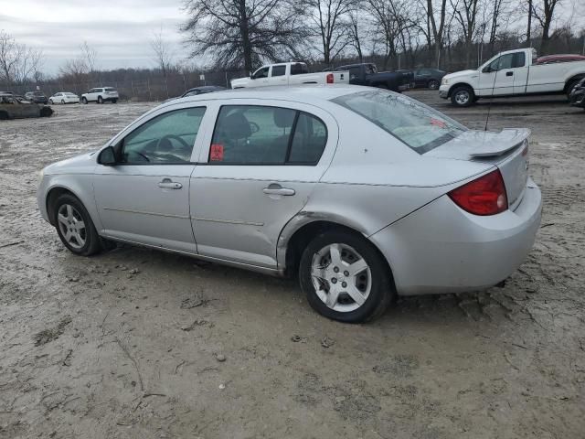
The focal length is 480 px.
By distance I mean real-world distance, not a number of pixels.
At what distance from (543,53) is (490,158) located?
34941 mm

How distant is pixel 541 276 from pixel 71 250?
4484mm

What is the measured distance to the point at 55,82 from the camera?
65.1 meters

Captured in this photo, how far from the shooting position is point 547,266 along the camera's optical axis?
4031 mm

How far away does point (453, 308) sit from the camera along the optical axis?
3.50 metres

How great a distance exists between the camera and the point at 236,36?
38.9 meters

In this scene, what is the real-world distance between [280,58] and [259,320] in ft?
128

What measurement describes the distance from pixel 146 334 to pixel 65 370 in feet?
1.88

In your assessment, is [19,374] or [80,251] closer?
[19,374]

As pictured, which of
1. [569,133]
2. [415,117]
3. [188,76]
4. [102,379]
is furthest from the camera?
[188,76]

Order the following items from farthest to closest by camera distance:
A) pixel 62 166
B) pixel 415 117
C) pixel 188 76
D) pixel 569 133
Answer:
pixel 188 76, pixel 569 133, pixel 62 166, pixel 415 117

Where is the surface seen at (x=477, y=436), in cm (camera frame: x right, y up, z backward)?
(89, -105, -233)

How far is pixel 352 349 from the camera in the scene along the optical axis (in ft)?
10.2

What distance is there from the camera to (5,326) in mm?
3713

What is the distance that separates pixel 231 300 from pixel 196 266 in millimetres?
855

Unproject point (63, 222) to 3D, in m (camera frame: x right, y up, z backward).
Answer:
(-2.39, -0.03, -5.03)

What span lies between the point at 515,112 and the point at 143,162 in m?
14.9

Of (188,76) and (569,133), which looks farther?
(188,76)

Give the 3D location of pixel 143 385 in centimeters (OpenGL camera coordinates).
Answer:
(-89, -99, -289)

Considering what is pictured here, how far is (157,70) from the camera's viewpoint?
6347 cm

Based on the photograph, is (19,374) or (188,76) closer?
(19,374)

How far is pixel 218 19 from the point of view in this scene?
3859 cm

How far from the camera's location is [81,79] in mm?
63000
